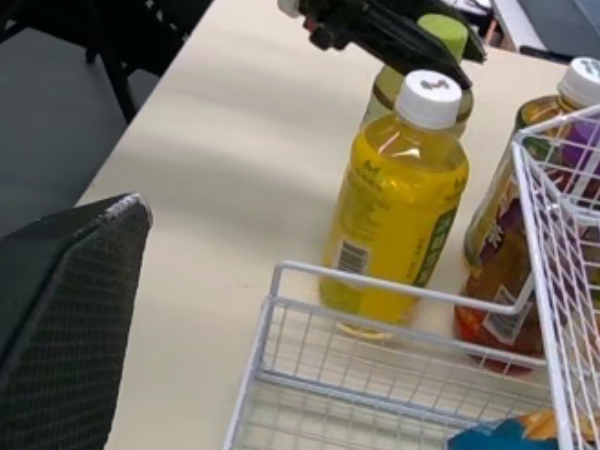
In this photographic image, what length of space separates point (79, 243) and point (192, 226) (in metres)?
0.369

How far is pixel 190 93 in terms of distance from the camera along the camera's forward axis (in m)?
0.554

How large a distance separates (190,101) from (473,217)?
22.9cm

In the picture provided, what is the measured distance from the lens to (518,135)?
0.878ft

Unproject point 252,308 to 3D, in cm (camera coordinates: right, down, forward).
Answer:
(-2.5, 4.5, 40.7)

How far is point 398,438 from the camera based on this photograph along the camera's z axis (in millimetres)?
360

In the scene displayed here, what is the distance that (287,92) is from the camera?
57.6 cm

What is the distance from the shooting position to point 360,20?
1.223 feet

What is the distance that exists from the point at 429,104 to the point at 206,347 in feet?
0.557

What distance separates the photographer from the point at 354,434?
360mm

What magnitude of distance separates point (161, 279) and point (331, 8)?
0.178 metres

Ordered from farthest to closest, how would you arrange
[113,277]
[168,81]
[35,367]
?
[168,81]
[113,277]
[35,367]

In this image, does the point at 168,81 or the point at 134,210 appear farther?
the point at 168,81

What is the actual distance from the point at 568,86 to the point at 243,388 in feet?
0.753

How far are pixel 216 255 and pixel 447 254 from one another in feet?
0.481

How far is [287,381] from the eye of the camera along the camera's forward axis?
0.375 metres

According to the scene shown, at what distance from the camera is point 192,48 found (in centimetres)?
60.3

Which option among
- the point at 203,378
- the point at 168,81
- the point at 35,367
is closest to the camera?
the point at 35,367

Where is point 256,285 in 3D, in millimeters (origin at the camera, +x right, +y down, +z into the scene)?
(-24, 34, 421)

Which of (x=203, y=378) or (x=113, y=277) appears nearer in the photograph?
(x=113, y=277)

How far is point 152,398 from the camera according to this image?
1.173 ft

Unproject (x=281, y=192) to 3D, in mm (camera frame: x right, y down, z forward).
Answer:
(-11, -23, 482)

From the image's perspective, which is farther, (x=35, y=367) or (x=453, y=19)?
(x=453, y=19)
